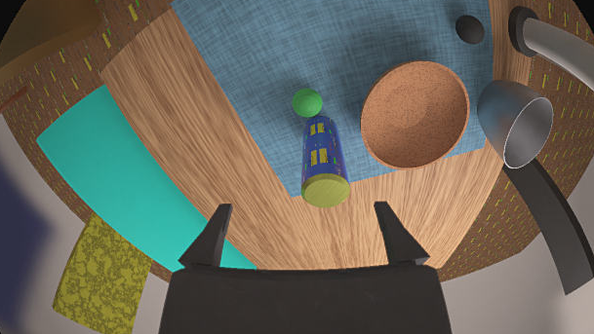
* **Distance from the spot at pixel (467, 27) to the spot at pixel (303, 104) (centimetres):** 25 cm
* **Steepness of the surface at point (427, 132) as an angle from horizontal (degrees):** 36°
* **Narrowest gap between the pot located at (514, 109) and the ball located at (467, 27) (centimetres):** 8 cm
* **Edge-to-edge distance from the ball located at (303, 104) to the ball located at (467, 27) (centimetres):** 22 cm
